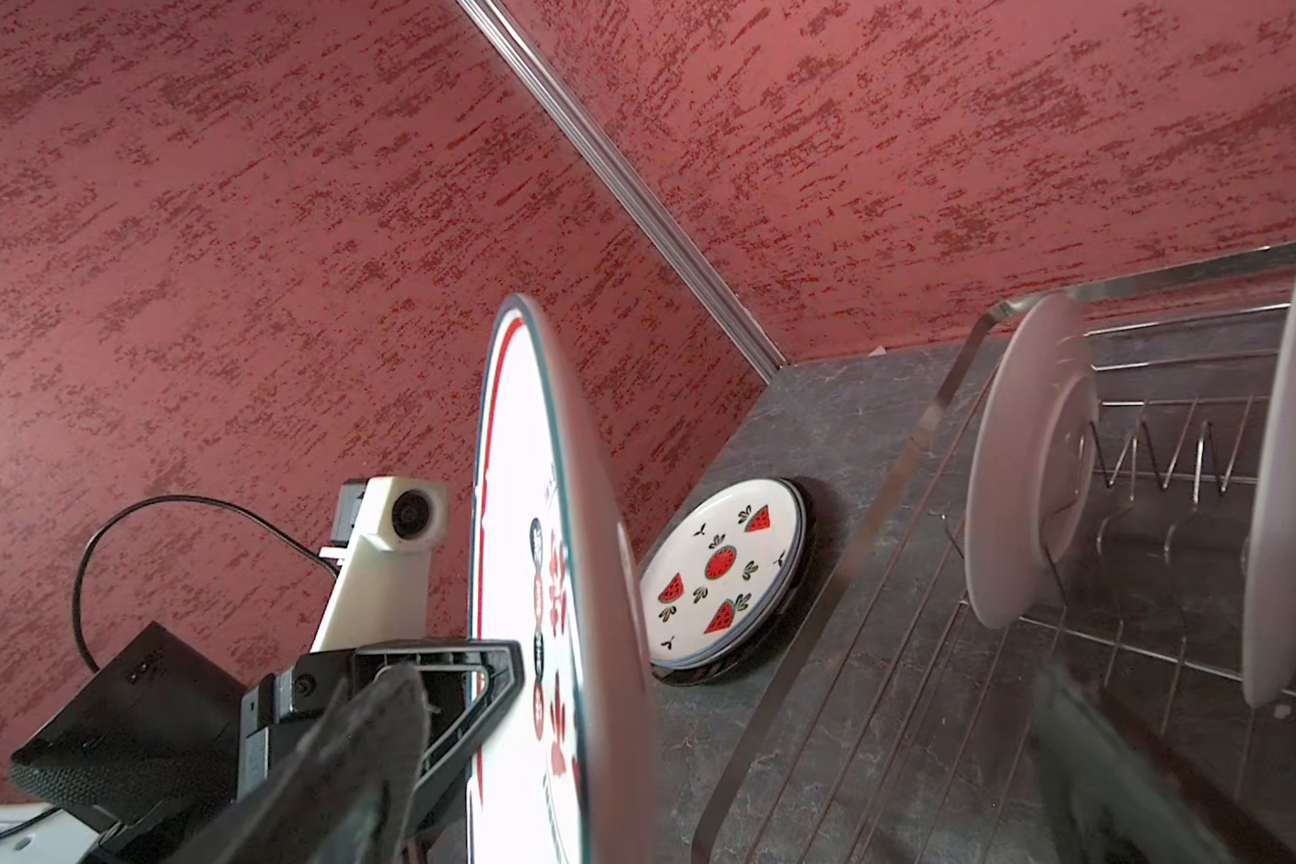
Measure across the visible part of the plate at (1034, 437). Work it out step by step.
Real span ~ 17.0 cm
Edge pixels: (1006, 624), (1061, 293)
Span in pixels = sqrt((1061 - 1006)**2 + (624 - 293)**2) = 336 px
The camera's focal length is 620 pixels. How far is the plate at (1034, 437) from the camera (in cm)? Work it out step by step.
Distance = focal length * real span / span in pixels = 620 * 17.0 / 336 = 31.4 cm
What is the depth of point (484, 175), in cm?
82.5
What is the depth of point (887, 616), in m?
0.48
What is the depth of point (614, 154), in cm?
89.4
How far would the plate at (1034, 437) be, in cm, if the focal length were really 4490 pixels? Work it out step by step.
Distance = focal length * real span / span in pixels = 4490 * 17.0 / 336 = 227.2 cm
